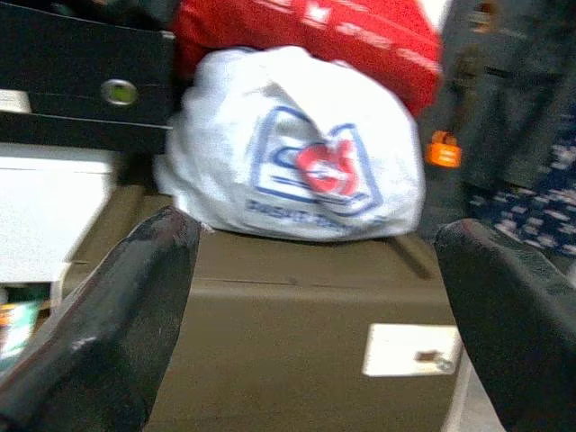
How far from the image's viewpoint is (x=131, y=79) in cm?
34.7

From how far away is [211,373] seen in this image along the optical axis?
304mm

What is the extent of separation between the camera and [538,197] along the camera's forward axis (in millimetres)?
967

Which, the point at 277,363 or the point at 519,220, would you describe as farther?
the point at 519,220

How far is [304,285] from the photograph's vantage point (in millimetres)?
328

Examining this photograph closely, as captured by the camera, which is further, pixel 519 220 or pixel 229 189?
pixel 519 220

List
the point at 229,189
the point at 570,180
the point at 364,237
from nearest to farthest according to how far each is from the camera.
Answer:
the point at 229,189
the point at 364,237
the point at 570,180

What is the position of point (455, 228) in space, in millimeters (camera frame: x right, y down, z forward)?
(43, 4, 92)

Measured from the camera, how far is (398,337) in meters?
0.35

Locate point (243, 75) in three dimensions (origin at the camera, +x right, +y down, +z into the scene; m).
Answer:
(-0.048, -0.155, 0.406)

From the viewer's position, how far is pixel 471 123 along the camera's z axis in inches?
34.58

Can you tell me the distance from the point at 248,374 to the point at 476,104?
0.83 metres

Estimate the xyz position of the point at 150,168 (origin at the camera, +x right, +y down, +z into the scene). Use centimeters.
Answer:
(-18.3, -6.1, 49.1)

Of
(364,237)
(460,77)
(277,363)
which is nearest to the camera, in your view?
(277,363)

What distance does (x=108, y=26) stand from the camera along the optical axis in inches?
12.60

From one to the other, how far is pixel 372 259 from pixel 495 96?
0.68 meters

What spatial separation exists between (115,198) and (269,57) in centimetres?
23.7

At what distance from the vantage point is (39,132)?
13.66 inches

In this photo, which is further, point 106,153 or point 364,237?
point 364,237

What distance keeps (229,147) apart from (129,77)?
11.4cm

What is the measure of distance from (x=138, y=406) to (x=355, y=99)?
1.338 feet

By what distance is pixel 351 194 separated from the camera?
1.299 ft

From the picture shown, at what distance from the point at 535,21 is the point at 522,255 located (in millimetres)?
1011
